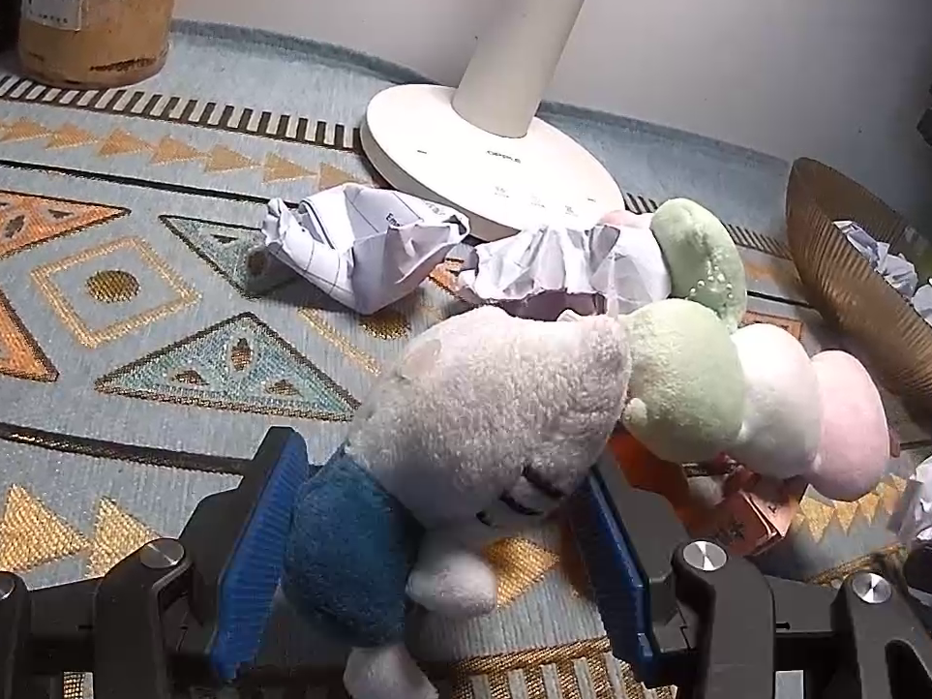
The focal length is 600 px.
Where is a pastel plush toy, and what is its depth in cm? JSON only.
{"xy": [496, 410], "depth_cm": 9.1}
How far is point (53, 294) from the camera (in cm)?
17.7
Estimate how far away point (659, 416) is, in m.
0.146
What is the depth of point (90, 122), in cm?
25.6
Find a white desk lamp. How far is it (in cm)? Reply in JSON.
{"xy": [470, 148], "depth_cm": 32.4}
